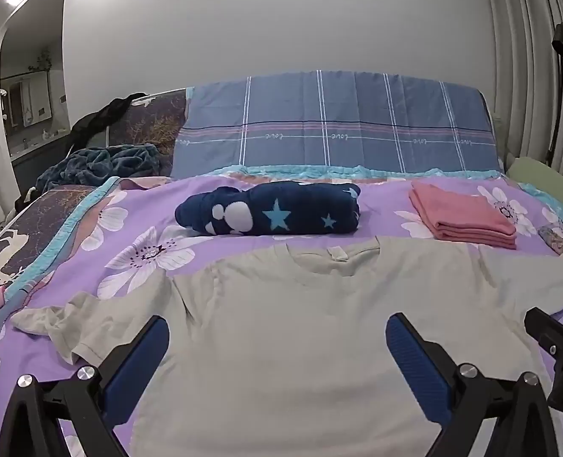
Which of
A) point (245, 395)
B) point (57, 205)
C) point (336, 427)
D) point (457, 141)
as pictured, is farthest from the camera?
point (457, 141)

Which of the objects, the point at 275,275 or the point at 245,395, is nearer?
the point at 245,395

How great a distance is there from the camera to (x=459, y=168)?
0.901m

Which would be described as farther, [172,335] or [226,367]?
[172,335]

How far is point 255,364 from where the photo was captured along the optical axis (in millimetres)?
233

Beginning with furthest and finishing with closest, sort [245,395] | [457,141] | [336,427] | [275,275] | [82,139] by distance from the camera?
[82,139] > [457,141] > [275,275] > [245,395] > [336,427]

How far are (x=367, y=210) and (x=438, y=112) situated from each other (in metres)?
0.802

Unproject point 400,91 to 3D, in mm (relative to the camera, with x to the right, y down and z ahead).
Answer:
(522, -611, 956)

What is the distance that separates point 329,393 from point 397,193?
57.0 centimetres

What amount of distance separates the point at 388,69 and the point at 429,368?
1359 mm

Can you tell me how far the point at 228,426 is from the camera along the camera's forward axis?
176 millimetres

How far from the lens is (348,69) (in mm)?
1049

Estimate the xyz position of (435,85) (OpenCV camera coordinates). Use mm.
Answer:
(726, -687, 944)

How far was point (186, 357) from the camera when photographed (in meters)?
0.238

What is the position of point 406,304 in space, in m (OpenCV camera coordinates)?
(0.151, 0.090, 0.281)

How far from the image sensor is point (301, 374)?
223 mm

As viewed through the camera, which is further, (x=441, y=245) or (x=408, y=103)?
(x=408, y=103)

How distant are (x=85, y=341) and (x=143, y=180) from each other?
1.801 ft

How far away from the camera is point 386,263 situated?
346 millimetres

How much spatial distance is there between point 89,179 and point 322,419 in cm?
102.2

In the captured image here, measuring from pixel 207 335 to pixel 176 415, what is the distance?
0.100 meters

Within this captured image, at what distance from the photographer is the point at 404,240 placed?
38.8cm

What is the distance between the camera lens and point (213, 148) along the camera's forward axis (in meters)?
0.919
